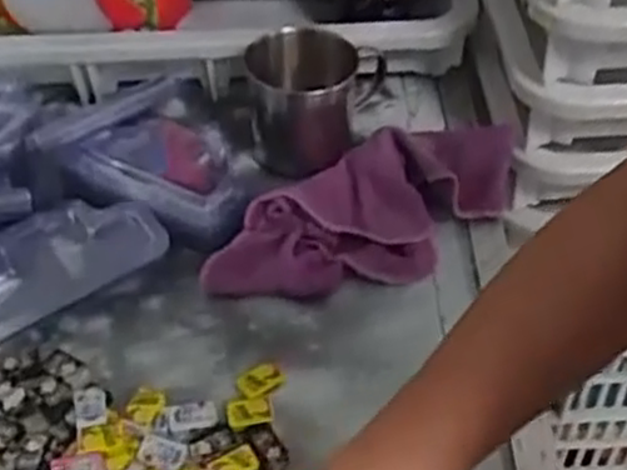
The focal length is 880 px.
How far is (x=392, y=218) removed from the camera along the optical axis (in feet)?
1.967

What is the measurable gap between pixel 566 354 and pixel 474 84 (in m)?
0.362

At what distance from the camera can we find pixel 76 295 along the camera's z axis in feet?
1.906

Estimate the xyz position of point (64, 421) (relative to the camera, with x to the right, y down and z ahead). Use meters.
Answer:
(-0.146, 0.110, 0.515)

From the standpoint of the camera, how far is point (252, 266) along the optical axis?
0.581m

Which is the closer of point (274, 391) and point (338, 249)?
point (274, 391)

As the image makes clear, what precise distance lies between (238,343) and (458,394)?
7.36 inches

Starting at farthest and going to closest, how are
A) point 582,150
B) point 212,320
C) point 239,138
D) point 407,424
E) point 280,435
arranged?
point 239,138
point 582,150
point 212,320
point 280,435
point 407,424

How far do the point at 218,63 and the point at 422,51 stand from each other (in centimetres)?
16.4

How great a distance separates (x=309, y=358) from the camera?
21.54 inches

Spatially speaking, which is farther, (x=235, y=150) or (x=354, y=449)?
(x=235, y=150)

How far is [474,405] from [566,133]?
0.304 metres

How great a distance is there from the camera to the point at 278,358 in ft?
1.789

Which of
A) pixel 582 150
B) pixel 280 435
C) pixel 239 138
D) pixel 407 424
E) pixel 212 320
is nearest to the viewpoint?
pixel 407 424

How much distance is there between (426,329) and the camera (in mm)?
560

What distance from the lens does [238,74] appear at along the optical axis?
721mm

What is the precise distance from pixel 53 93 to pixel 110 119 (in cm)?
13.2

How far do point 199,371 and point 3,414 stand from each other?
0.387 feet

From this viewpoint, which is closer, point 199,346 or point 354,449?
point 354,449

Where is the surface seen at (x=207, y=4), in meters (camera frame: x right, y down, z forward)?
(-0.095, -0.207, 0.788)

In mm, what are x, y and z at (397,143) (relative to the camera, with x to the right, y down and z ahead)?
(60, -66, 635)

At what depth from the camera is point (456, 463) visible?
1.332 feet

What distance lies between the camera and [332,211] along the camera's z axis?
65.1 centimetres
